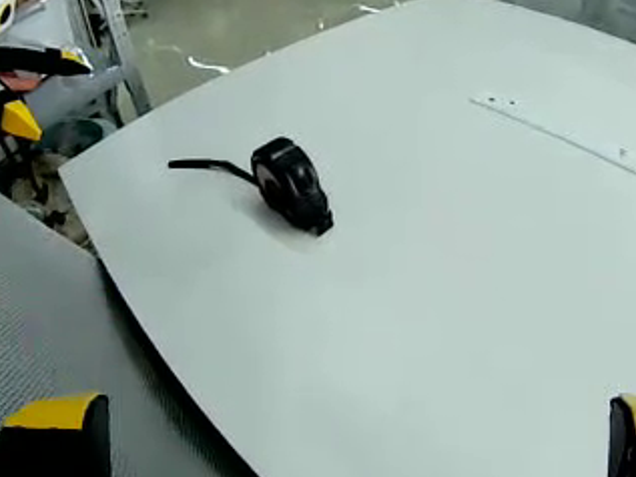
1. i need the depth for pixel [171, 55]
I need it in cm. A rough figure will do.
301 centimeters
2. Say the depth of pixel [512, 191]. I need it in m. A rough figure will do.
0.47 meters
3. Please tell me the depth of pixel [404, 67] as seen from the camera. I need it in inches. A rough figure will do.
29 inches
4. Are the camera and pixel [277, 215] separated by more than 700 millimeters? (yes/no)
no
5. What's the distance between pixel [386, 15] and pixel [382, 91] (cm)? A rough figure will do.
42 centimeters
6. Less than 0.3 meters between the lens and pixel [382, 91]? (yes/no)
no
